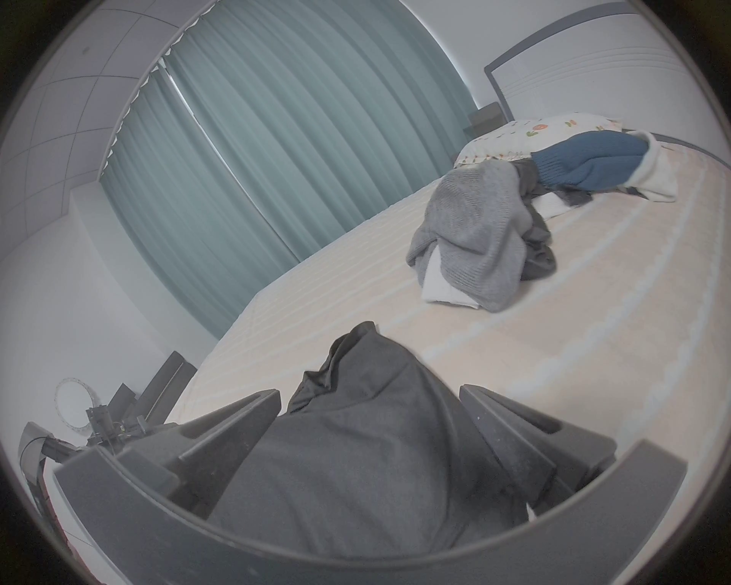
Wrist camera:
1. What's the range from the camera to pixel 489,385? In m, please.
The scene depth at pixel 489,385 is 0.138 m.
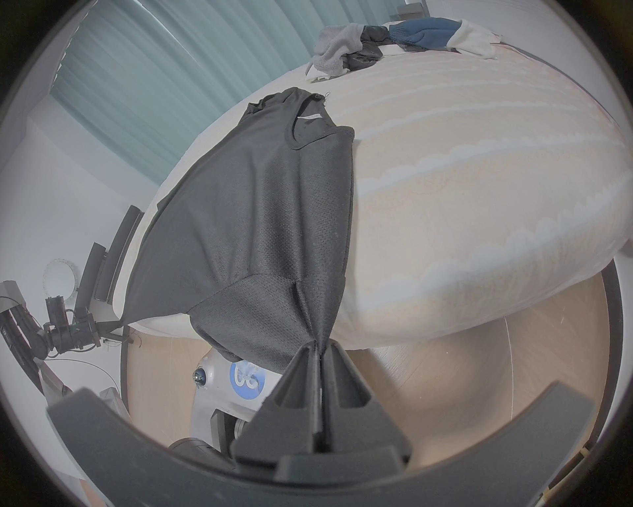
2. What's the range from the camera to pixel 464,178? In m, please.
The scene depth at pixel 464,178 is 0.087 m.
